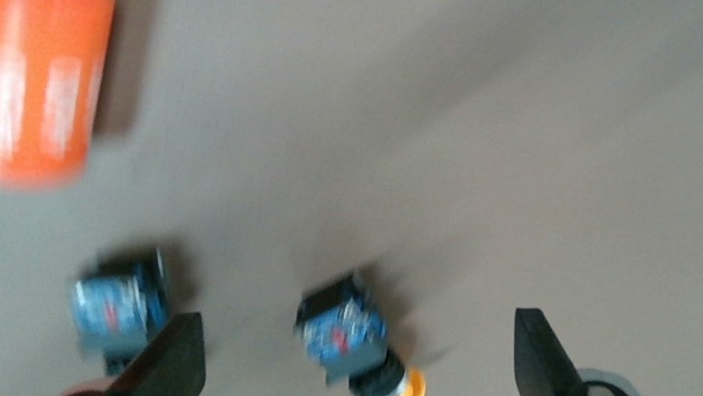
The orange cylinder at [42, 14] lies ahead of the gripper tips, along the gripper axis, by 4 cm.
The gripper is lined up with the orange cylinder once it moves 12 cm to the left and 10 cm up.
